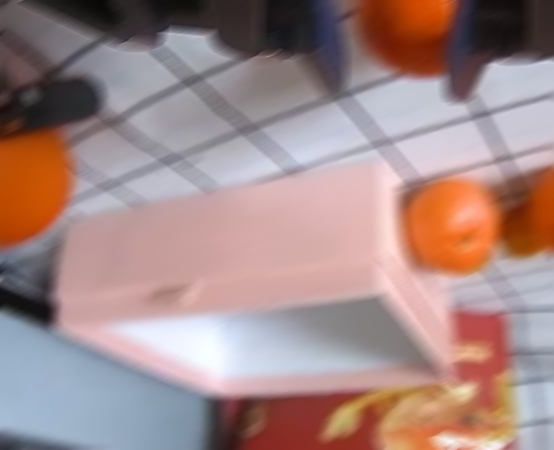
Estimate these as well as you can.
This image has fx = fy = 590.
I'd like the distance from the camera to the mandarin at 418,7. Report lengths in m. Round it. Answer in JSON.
{"value_m": 0.15}
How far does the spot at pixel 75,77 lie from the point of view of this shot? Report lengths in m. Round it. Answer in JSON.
{"value_m": 0.22}
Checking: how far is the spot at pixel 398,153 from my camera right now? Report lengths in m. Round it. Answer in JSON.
{"value_m": 0.27}
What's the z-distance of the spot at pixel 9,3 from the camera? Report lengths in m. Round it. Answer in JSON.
{"value_m": 0.20}
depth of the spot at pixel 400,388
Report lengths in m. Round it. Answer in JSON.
{"value_m": 0.44}
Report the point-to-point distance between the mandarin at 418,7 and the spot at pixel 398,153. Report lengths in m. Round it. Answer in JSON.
{"value_m": 0.13}
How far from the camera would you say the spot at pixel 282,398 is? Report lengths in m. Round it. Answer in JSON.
{"value_m": 0.48}
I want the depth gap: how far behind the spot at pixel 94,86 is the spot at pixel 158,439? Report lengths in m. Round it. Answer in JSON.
{"value_m": 0.26}
